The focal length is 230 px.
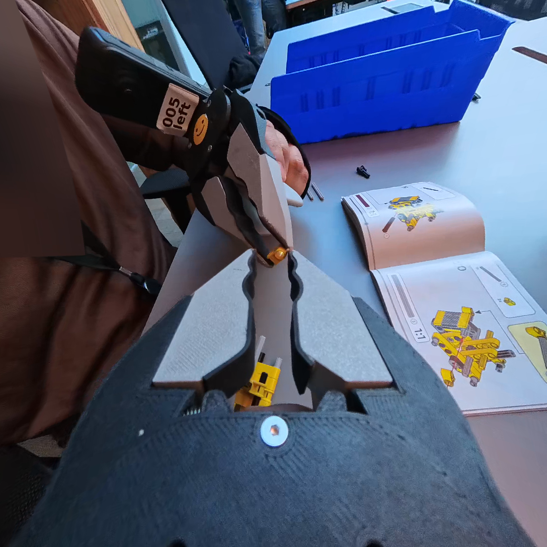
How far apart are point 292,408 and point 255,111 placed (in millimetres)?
209

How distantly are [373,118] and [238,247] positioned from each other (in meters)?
0.293

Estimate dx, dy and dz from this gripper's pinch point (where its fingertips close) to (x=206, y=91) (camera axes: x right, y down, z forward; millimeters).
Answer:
(-60, -150, 54)

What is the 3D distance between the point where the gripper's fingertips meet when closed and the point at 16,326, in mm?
262

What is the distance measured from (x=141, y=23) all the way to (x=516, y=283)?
511.2cm

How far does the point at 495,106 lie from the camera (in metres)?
0.348

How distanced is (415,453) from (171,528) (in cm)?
4.7

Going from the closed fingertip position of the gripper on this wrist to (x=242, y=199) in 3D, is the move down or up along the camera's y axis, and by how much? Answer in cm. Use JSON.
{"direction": "up", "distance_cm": 4.6}

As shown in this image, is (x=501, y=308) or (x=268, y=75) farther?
(x=268, y=75)

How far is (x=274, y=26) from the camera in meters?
2.244

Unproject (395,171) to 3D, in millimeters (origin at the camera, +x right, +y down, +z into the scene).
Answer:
(162, -135, 304)

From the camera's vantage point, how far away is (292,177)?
0.227 metres

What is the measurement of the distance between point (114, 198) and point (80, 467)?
0.334m

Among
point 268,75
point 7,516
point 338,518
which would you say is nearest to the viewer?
point 338,518

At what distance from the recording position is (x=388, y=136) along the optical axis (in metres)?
0.361

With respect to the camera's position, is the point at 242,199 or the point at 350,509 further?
the point at 242,199

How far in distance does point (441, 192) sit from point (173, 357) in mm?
286

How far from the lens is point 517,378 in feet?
0.483

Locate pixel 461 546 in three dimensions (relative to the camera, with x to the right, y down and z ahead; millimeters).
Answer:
(30, 43, 36)

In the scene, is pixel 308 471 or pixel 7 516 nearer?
pixel 308 471

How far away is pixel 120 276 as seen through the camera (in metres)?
0.299

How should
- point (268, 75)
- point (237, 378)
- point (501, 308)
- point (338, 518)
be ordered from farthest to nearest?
point (268, 75), point (501, 308), point (237, 378), point (338, 518)

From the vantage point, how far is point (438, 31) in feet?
1.303

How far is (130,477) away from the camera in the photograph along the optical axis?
43 mm

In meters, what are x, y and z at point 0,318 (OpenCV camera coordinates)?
(-0.249, 0.041, 0.209)

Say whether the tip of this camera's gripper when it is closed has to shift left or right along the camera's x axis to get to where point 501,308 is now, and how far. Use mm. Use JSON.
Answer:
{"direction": "right", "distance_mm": 172}

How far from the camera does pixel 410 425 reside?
0.179 ft
